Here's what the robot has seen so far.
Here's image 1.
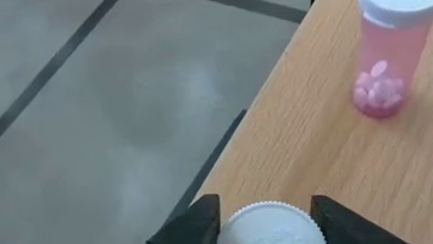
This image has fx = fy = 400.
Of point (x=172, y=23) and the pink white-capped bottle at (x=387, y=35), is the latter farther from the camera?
No.
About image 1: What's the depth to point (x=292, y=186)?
About 0.15 m from the camera.
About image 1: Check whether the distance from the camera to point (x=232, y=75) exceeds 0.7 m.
Yes.
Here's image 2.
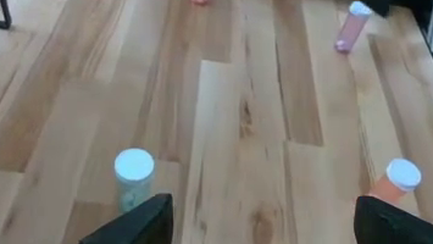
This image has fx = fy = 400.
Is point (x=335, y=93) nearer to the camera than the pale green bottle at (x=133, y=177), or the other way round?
The closer one is the pale green bottle at (x=133, y=177).
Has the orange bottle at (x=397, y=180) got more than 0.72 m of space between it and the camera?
No.
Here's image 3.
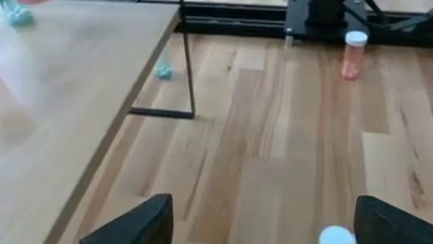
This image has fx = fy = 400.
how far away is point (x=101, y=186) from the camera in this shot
About 0.42 m from the camera.
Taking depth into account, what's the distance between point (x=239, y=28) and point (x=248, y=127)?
About 0.22 m, straight-line.
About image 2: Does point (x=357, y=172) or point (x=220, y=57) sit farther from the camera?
That's point (x=220, y=57).
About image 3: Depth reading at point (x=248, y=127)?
0.48 m, roughly.
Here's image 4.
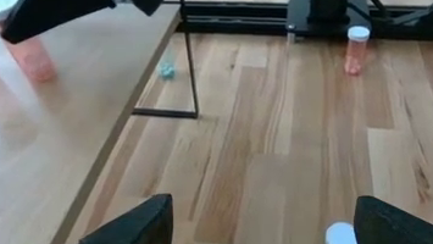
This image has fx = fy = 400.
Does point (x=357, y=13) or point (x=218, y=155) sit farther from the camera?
Looks like point (x=357, y=13).
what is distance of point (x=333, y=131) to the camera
It's roughly 0.46 m from the lens.
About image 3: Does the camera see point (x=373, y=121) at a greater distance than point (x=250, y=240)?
Yes.
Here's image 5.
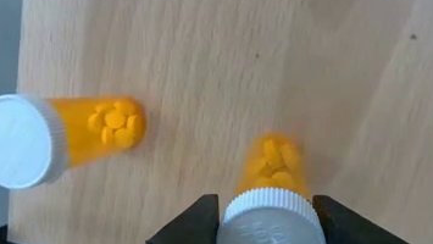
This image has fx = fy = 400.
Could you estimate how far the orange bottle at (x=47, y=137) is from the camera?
About 0.11 m from the camera.
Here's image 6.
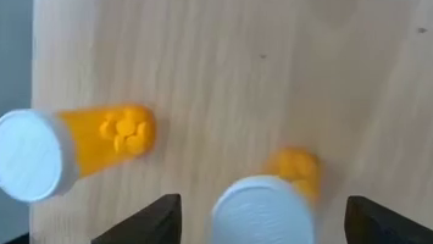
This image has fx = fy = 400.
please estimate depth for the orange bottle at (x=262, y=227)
The orange bottle at (x=262, y=227) sits about 0.09 m away.
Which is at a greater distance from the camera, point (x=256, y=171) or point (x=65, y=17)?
It's point (x=65, y=17).
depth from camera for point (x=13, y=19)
1.12 m, roughly.
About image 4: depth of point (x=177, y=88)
I'd say 0.55 m.
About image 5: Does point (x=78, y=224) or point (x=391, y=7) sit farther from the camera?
I think point (x=78, y=224).
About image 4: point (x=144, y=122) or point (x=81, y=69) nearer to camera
Point (x=81, y=69), I think.
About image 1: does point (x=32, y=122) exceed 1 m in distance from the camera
Yes.
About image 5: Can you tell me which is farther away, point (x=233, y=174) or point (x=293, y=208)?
Point (x=233, y=174) is further away.
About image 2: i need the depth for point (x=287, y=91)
I'd estimate 0.44 m.
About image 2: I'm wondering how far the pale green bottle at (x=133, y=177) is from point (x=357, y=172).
I'd say 0.22 m.
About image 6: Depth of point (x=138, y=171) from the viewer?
It's 0.17 m away.
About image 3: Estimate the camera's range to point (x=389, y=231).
About 0.08 m.
